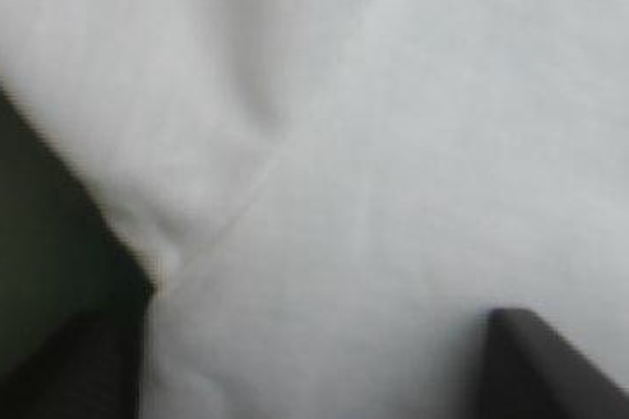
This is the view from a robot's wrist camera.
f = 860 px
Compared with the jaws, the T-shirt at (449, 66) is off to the right.
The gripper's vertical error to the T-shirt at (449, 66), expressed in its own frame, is 4.0 cm up.
